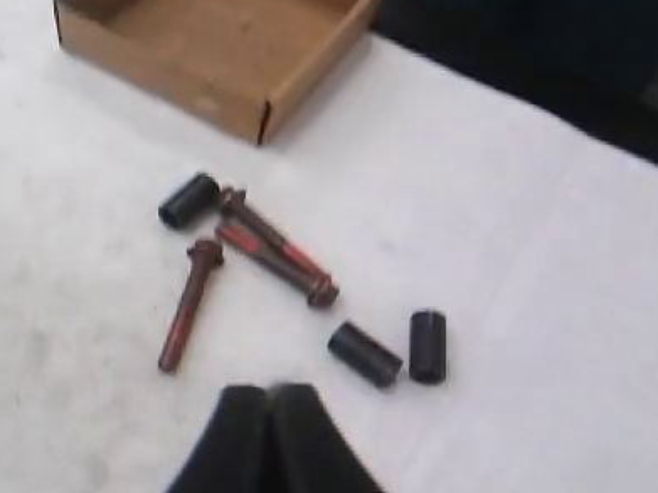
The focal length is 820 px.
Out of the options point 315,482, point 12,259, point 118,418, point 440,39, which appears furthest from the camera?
point 440,39

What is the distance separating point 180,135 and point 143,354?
14.8 cm

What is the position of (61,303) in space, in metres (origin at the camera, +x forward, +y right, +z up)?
(0.398, -0.131, -0.028)

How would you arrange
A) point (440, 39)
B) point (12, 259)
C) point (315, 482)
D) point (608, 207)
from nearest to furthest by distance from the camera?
point (315, 482), point (12, 259), point (608, 207), point (440, 39)

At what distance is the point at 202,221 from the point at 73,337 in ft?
0.314

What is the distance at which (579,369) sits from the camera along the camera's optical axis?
1.403 ft

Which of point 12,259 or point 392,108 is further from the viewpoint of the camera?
point 392,108

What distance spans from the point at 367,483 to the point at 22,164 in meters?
0.403

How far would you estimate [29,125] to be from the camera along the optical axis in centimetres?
46.4

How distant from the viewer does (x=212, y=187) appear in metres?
0.440

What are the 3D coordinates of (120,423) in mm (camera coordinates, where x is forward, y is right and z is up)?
(368, -94, -79)

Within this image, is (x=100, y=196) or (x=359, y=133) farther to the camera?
(x=359, y=133)

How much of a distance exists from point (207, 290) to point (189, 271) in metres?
0.014

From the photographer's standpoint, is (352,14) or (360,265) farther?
(352,14)

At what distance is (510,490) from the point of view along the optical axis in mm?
382

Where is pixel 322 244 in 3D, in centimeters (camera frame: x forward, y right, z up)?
(44.8, -0.4, 0.1)

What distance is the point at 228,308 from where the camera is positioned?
0.413m

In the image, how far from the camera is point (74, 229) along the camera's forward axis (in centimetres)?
42.5

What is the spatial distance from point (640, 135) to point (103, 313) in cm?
35.6

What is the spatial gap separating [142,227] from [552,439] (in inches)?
9.02

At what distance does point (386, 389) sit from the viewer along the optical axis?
0.401 m

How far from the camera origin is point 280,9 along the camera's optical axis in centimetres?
56.3

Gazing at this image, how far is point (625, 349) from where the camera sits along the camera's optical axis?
44.0cm
